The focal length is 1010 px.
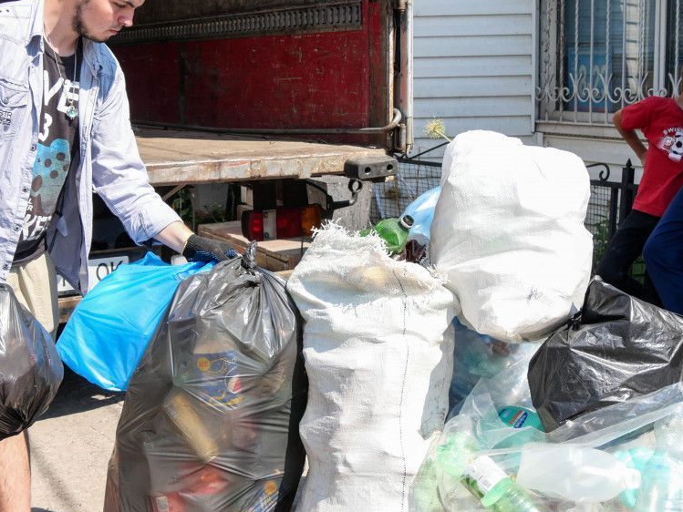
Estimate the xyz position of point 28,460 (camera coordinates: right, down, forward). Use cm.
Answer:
(-82, 54, 263)

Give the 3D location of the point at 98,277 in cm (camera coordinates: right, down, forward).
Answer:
(-93, 8, 381)

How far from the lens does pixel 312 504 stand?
8.13 feet

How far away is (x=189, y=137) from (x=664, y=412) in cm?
329

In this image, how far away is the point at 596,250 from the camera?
18.5ft

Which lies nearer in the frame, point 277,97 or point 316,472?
point 316,472

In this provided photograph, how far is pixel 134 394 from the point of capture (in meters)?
2.46

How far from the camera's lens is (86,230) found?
2851mm

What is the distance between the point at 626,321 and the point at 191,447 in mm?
1059

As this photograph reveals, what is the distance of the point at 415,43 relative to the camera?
762cm

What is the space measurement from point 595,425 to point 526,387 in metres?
0.37

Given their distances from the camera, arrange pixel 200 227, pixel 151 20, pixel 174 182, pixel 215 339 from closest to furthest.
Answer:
pixel 215 339 → pixel 174 182 → pixel 200 227 → pixel 151 20

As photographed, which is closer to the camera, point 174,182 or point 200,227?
point 174,182

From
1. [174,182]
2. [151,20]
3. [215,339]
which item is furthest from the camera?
[151,20]

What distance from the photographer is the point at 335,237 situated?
2.51m

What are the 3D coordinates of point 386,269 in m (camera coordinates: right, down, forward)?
(0.10, 0.03, 2.37)

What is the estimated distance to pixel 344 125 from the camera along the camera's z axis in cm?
436

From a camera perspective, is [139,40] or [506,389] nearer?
[506,389]

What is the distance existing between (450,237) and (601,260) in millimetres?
2894

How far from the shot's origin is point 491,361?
8.86ft

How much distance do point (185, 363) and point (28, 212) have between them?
67 centimetres

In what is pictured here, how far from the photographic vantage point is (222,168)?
12.2ft

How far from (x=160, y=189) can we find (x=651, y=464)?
7.72ft
